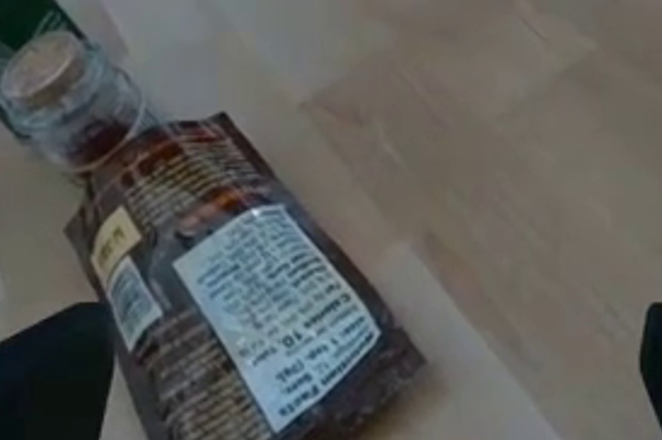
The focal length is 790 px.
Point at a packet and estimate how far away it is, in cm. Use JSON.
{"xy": [264, 349], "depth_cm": 22.8}
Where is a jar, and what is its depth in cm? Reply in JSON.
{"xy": [71, 100], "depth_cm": 25.3}
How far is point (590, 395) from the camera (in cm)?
18.8
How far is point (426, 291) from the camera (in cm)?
22.2
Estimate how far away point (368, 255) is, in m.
0.237
